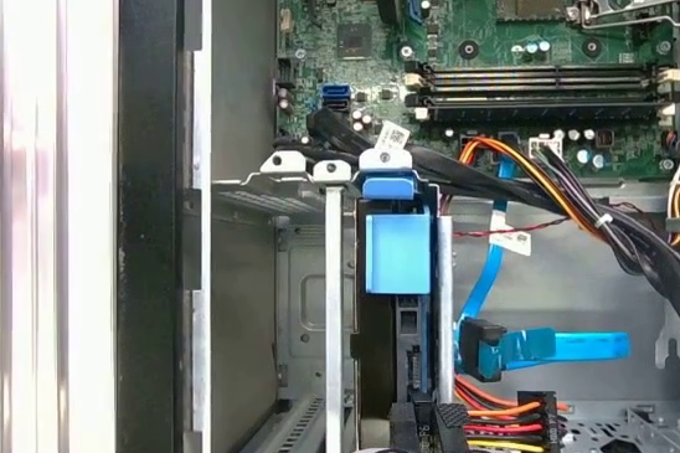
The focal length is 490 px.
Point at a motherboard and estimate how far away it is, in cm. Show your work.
Location: (448, 36)
Edge pixels: (279, 51), (674, 58)
Size in the image = sqrt((674 - 279)**2 + (58 - 51)**2) = 395 px
True size ~ 24.3 cm
Depth = focal length * true size / size in the image = 490 * 24.3 / 395 = 30.1 cm
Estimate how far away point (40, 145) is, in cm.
33.4
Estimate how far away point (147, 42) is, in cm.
14.9
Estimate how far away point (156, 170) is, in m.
0.148
